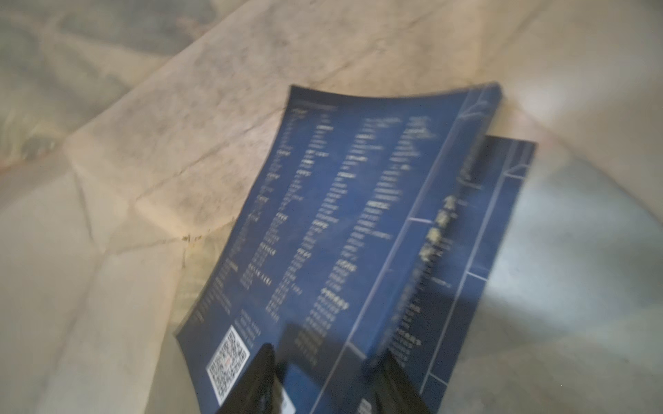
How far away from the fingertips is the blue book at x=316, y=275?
Looks like 27 millimeters.
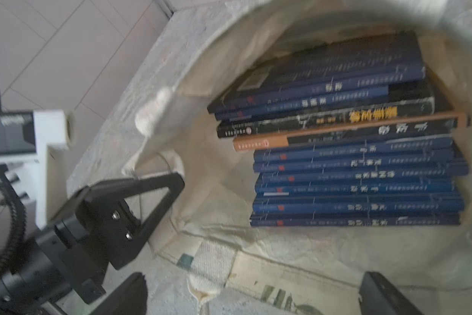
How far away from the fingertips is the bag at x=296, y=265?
Looks like 148 millimeters.
